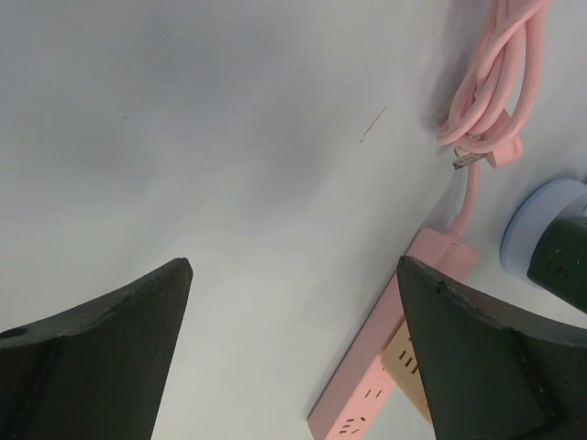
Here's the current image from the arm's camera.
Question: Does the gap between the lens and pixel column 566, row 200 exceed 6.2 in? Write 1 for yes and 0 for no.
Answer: 1

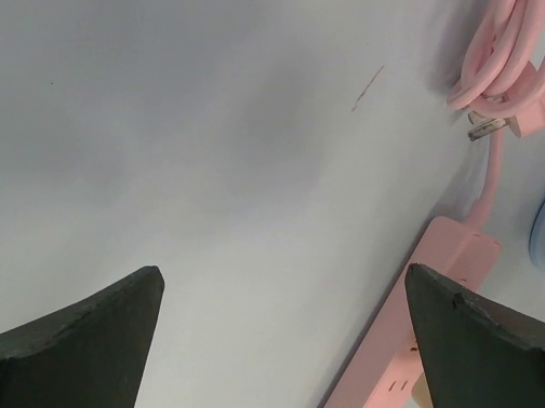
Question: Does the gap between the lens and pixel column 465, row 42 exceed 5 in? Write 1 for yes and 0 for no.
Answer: 1

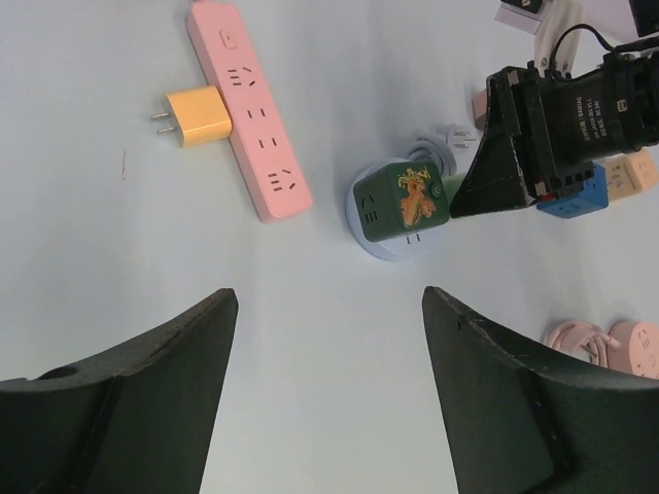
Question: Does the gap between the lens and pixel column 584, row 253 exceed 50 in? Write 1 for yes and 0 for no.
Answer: 0

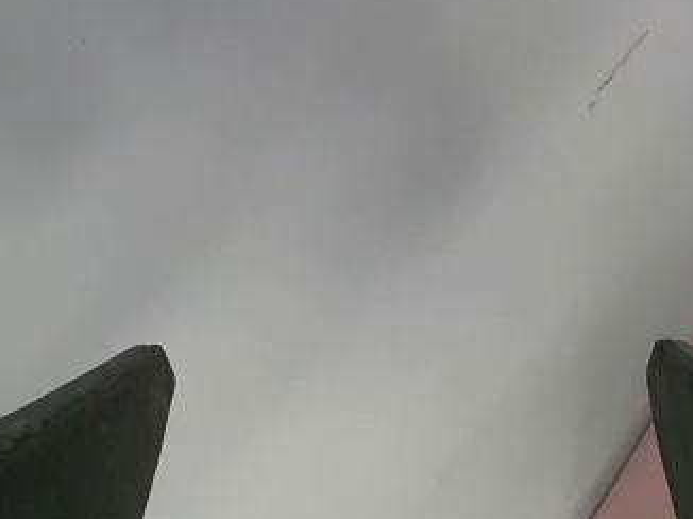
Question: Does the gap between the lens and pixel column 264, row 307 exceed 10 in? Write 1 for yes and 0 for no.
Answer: 0

